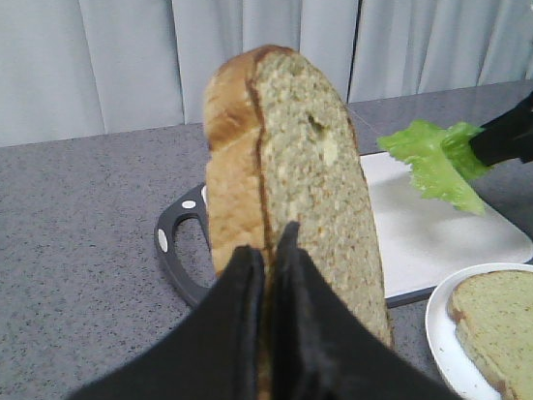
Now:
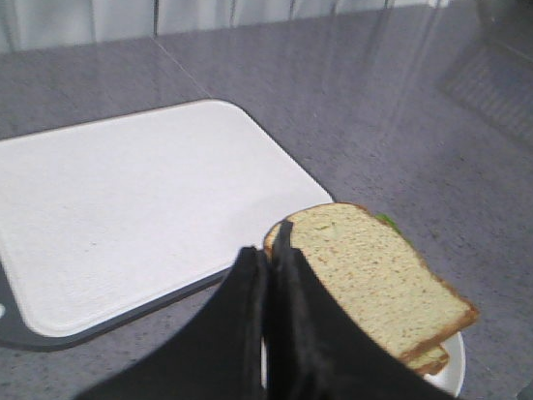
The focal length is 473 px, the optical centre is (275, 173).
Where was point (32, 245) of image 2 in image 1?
hidden
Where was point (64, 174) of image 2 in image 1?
hidden
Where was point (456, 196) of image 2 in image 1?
out of view
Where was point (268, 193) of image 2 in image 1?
[460, 229]
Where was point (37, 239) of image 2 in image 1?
hidden
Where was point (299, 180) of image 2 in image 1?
[493, 221]
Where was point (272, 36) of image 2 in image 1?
[458, 99]
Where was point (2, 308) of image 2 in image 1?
hidden
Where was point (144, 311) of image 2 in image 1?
hidden
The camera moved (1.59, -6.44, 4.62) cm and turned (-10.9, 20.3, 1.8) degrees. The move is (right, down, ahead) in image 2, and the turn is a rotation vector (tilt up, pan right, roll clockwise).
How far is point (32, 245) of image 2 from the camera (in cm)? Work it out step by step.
In image 1: hidden, so can't triangulate
Estimated depth ≈ 38.6 cm
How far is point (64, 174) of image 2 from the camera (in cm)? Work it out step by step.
In image 1: hidden, so can't triangulate
Estimated depth ≈ 45.3 cm
